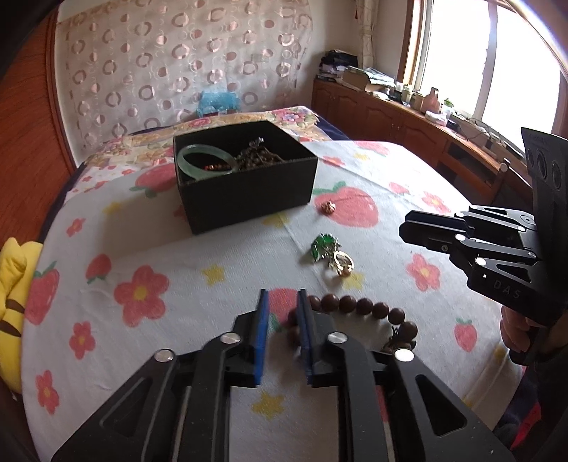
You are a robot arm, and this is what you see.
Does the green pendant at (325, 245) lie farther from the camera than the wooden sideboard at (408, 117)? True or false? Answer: False.
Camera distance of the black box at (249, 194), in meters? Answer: 0.186 meters.
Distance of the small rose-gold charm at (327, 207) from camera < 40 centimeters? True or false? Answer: True.
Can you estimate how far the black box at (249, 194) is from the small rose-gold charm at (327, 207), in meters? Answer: 0.087 meters.
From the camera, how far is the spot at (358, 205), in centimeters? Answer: 24.1 centimeters.
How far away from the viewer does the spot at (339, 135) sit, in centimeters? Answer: 110.5 centimeters.
